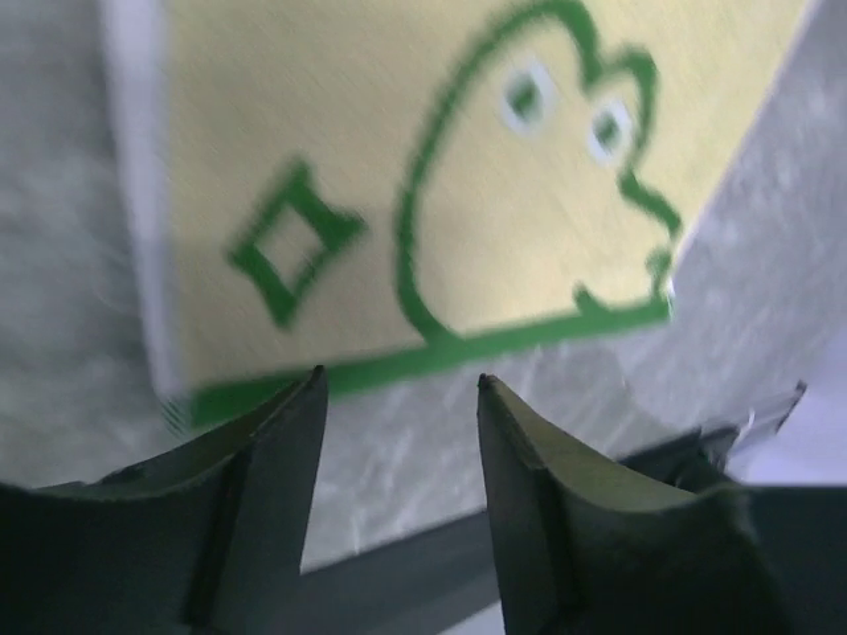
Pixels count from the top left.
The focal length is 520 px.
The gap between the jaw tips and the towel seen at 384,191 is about 5 cm.
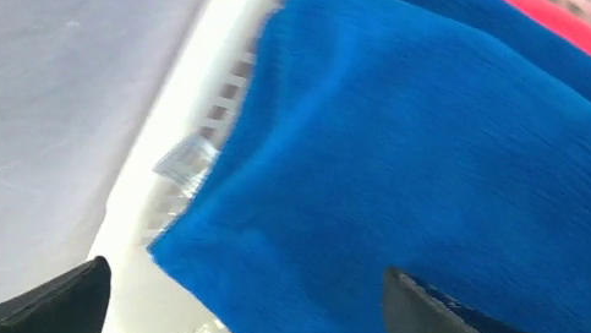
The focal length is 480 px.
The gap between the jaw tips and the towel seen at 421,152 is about 7 cm.
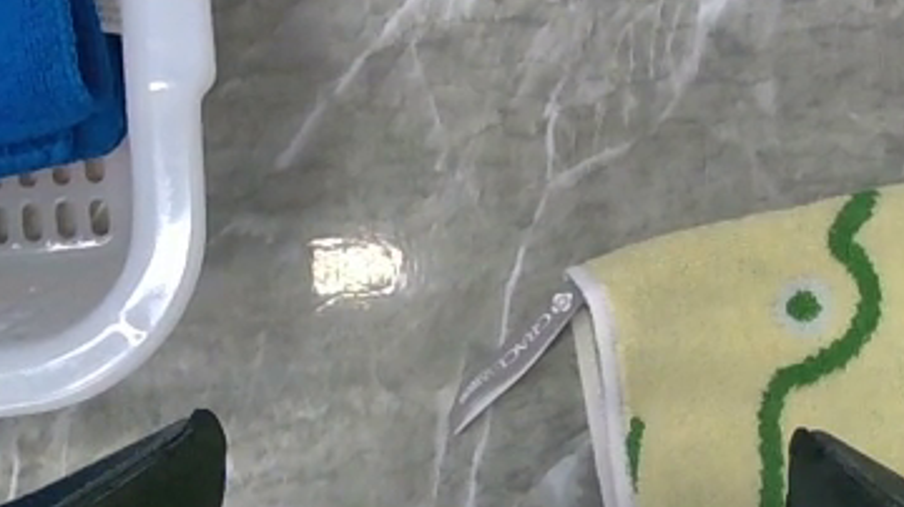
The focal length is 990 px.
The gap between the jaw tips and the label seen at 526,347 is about 16 cm.
